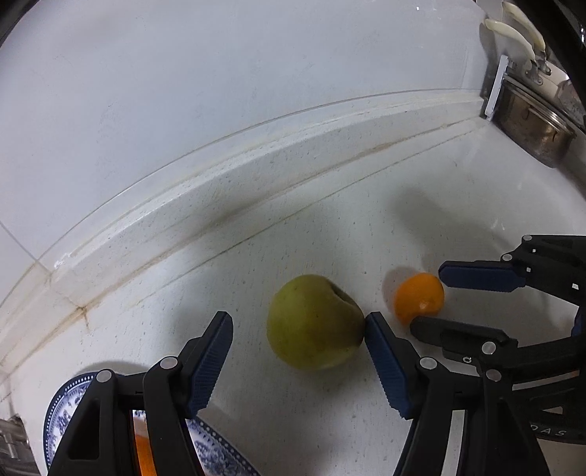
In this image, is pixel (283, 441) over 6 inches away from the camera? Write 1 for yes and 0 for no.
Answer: 0
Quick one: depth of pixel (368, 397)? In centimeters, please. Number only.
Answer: 11.0
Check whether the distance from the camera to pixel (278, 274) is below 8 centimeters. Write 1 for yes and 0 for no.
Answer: 0
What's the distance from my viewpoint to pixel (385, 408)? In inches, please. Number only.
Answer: 4.1
